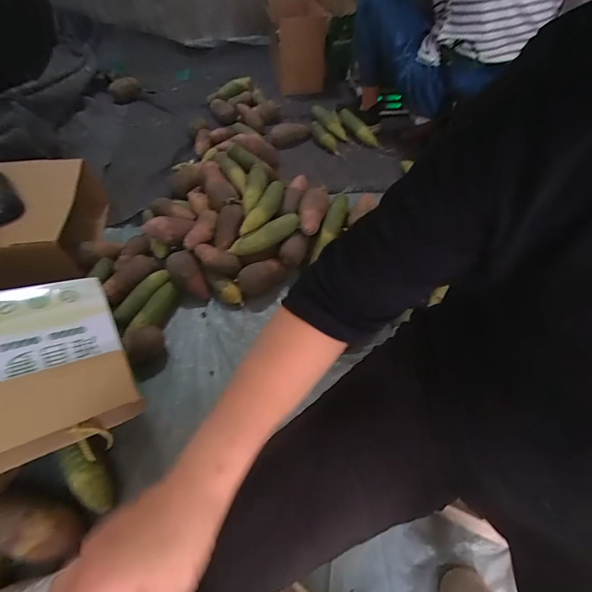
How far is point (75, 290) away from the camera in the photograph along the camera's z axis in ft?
1.908

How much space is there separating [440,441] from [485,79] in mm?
1034

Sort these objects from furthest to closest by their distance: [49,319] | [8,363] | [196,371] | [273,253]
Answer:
1. [273,253]
2. [196,371]
3. [49,319]
4. [8,363]

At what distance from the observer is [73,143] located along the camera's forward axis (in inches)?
51.52

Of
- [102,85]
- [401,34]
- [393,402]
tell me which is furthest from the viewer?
[102,85]

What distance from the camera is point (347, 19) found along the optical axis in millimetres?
1502

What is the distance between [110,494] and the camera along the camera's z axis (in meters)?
0.571

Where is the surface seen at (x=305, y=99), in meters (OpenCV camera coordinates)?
(0.047, -0.953, 1.529)

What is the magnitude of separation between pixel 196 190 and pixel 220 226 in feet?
0.867

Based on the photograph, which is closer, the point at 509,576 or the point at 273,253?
the point at 509,576

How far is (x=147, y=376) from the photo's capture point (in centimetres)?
73.3

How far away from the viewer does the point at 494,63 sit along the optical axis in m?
0.873

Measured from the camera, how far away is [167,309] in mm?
807

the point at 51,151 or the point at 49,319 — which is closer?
the point at 49,319

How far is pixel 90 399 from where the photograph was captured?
533 millimetres

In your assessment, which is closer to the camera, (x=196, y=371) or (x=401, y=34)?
(x=196, y=371)

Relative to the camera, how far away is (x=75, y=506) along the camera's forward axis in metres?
0.546

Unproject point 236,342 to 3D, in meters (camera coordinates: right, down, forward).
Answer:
(-0.149, 0.116, 0.788)

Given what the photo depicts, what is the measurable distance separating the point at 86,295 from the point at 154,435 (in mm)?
318

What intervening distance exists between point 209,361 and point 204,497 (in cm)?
56.0

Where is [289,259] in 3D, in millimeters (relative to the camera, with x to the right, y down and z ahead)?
(-18, -98, 845)

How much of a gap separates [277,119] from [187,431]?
1.368 metres

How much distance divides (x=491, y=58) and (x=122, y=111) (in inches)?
60.66
